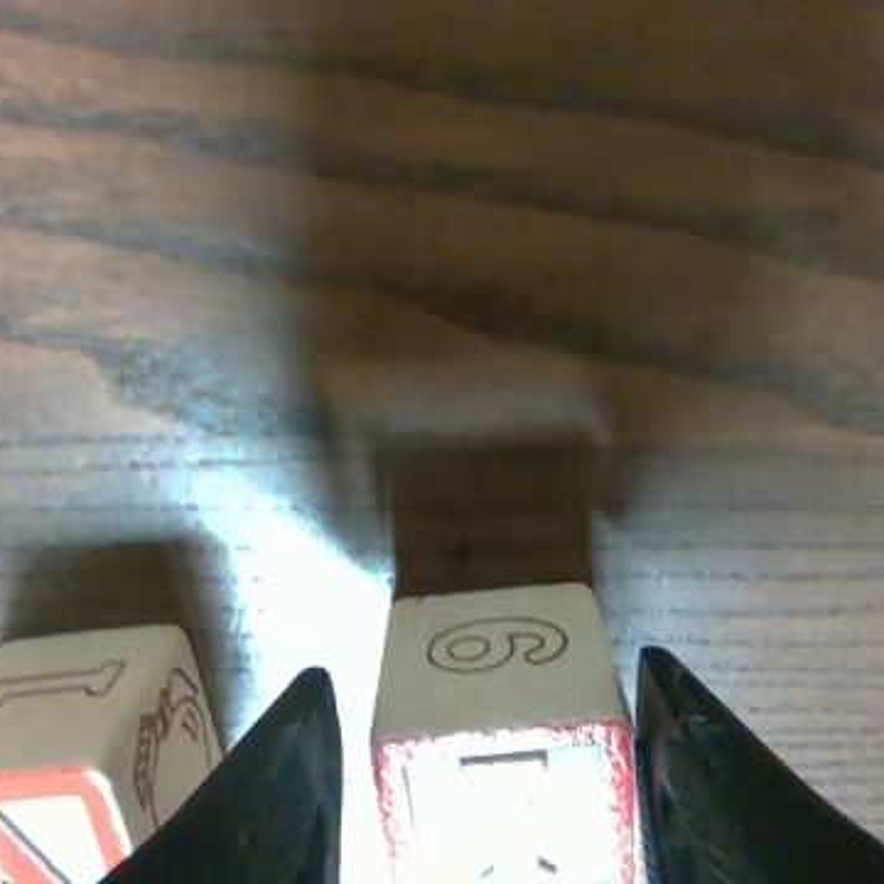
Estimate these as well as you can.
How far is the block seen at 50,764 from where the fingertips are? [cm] Estimated at 4.8 centimeters.
